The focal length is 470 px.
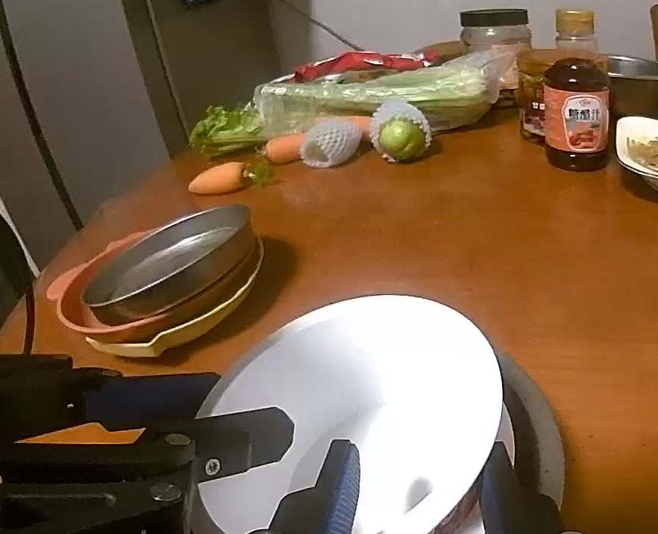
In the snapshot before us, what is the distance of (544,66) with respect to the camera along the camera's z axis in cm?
39.4

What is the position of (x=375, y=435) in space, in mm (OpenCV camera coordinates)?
(16, 61, 162)

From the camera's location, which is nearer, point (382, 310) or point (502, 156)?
point (382, 310)

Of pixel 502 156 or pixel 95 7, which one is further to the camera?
pixel 95 7

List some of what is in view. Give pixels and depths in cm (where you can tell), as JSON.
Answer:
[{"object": "grey metal plate", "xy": [537, 421], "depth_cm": 13.8}, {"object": "steel pan", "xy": [174, 262]}, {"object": "white bowl", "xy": [371, 391], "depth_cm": 16.9}]

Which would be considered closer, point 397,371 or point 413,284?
point 397,371

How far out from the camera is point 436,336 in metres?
0.148

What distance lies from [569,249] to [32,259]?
178.8 cm

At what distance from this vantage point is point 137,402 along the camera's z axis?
150 mm

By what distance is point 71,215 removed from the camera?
1275 millimetres

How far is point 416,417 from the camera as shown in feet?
0.506

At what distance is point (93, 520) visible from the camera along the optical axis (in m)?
0.068

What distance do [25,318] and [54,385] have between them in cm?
37.0

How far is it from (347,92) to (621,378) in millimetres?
422

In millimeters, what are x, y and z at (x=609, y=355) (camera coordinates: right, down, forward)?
(142, 43, 203)

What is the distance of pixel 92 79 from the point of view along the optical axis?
37.89 inches

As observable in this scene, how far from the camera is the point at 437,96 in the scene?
0.475 metres

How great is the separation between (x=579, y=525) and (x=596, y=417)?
2.18 inches
